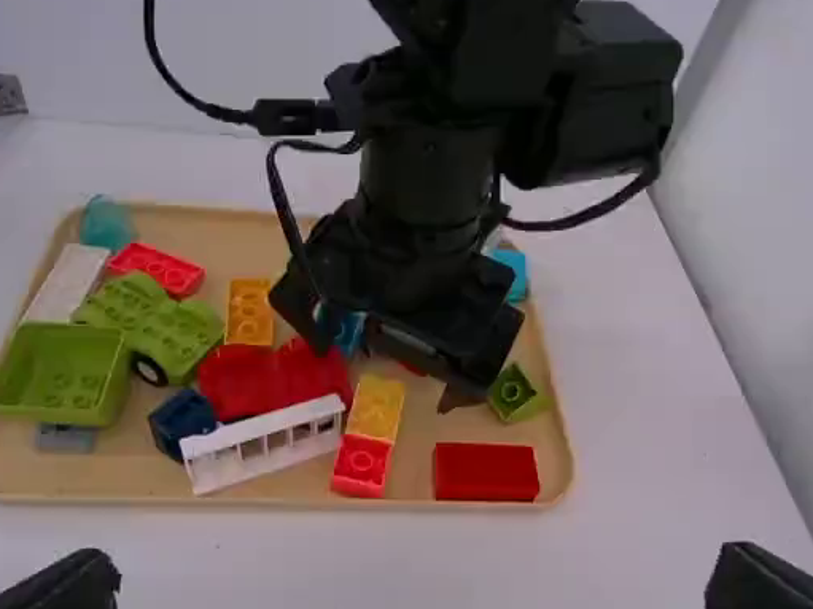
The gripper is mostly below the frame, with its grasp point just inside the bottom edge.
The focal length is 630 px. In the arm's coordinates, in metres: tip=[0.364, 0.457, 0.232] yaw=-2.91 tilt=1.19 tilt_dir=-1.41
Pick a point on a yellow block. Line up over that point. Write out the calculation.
Yellow block: at (376, 407)
Where the gripper would land: below the image
Gap right in the image ~ 0.012 m
Gap up in the image ~ 0.208 m
Image right, in the arm's axes = (cos(yaw), sin(yaw)) = (cos(-2.91), sin(-2.91)) = (-0.973, -0.230)
Image up, in the arm's axes = (-sin(yaw), cos(yaw)) = (0.230, -0.973)
Move = gap right * image right + gap up * image up = 0.012 * (-0.973, -0.230) + 0.208 * (0.230, -0.973) = (0.036, -0.205) m
New position = tip + move = (0.364, 0.457) + (0.036, -0.205) = (0.400, 0.252) m
Length of the move = sqrt(0.036**2 + (-0.205)**2) = 0.208 m
Lined up already (within 0.02 m)? 0.208 >= 0.02, so no
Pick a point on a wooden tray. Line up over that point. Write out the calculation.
Wooden tray: at (2, 465)
Where the gripper would land: below the image
Gap right in the image ~ -0.207 m
Gap up in the image ~ 0.158 m
Image right, in the arm's axes = (cos(yaw), sin(yaw)) = (cos(-2.91), sin(-2.91)) = (-0.973, -0.230)
Image up, in the arm's axes = (-sin(yaw), cos(yaw)) = (0.230, -0.973)
Move = gap right * image right + gap up * image up = -0.207 * (-0.973, -0.230) + 0.158 * (0.230, -0.973) = (0.238, -0.106) m
New position = tip + move = (0.364, 0.457) + (0.238, -0.106) = (0.602, 0.351) m
Length of the move = sqrt(0.238**2 + (-0.106)**2) = 0.261 m
Lined up already (within 0.02 m)? 0.261 >= 0.02, so no
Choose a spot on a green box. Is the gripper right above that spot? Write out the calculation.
Green box: at (62, 376)
Where the gripper would land: below the image
Gap right in the image ~ -0.185 m
Gap up in the image ~ 0.211 m
Image right, in the arm's axes = (cos(yaw), sin(yaw)) = (cos(-2.91), sin(-2.91)) = (-0.973, -0.230)
Image up, in the arm's axes = (-sin(yaw), cos(yaw)) = (0.230, -0.973)
Move = gap right * image right + gap up * image up = -0.185 * (-0.973, -0.230) + 0.211 * (0.230, -0.973) = (0.229, -0.163) m
New position = tip + move = (0.364, 0.457) + (0.229, -0.163) = (0.593, 0.294) m
Length of the move = sqrt(0.229**2 + (-0.163)**2) = 0.281 m
Lined up (within 0.02 m)? 0.281 >= 0.02, so no
